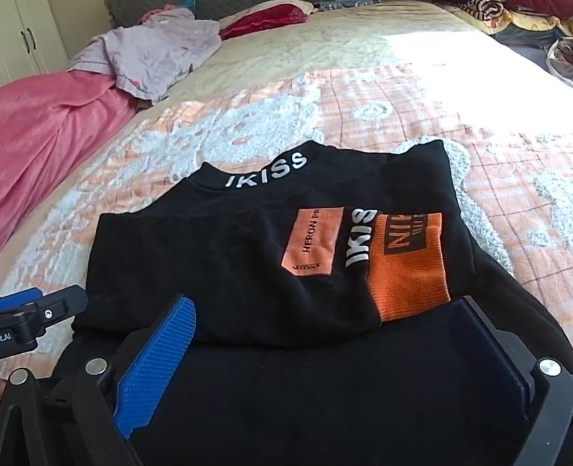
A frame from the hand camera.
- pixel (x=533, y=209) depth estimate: 226mm
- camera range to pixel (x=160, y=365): 89mm
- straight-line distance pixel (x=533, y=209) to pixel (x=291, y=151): 258mm
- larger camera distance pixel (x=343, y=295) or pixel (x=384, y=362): pixel (x=343, y=295)
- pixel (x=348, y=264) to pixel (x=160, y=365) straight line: 167mm
